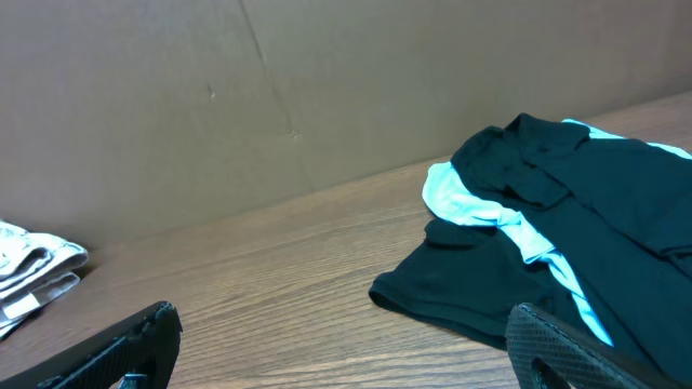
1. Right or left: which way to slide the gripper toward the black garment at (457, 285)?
right
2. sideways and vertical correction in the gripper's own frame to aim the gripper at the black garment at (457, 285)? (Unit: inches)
right 4.2 in, then down 5.7 in
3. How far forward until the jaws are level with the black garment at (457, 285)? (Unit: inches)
approximately 7.6 in
